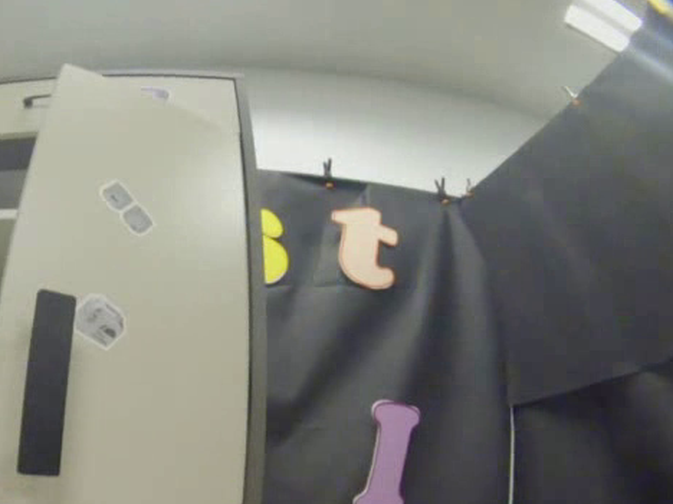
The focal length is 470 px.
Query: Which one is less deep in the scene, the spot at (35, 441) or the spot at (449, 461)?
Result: the spot at (35, 441)
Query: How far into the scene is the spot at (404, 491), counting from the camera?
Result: 92.5 cm
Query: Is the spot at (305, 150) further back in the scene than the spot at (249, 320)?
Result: yes
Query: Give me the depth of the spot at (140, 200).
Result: 45.7 cm
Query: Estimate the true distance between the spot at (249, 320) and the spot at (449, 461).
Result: 79.1 cm
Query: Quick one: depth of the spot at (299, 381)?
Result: 98.3 cm
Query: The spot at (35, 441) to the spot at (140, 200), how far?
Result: 29.9 cm
